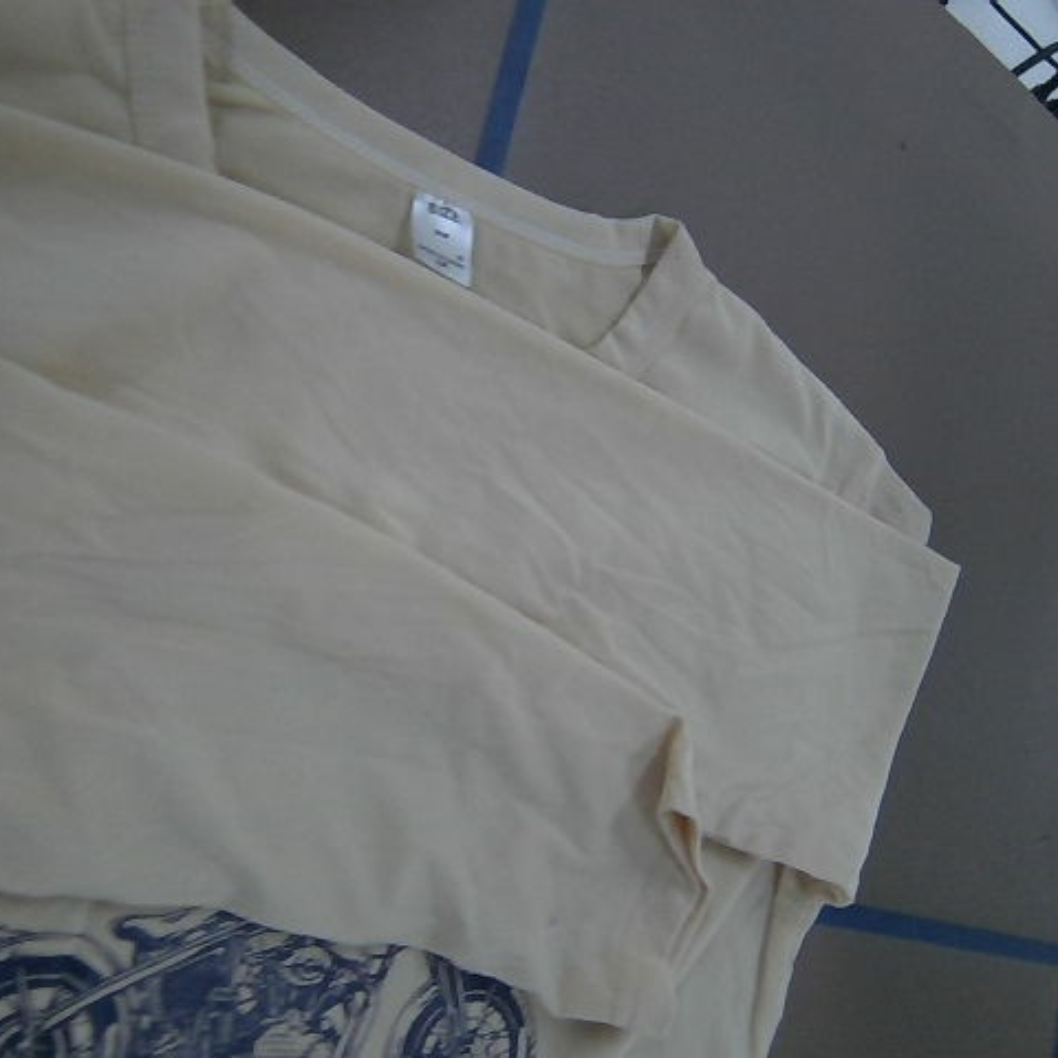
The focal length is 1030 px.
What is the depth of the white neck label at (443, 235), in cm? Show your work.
Actual size ≈ 2.2 cm
Opposite edges: (443, 201), (443, 274)
Size in the image = 274 - 201 = 73 px
Depth = focal length · actual size / size in the image = 1030 · 2.2 / 73 = 31.0 cm
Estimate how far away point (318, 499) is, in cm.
28.5
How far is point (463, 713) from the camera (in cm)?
30.7
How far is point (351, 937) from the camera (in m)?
0.285
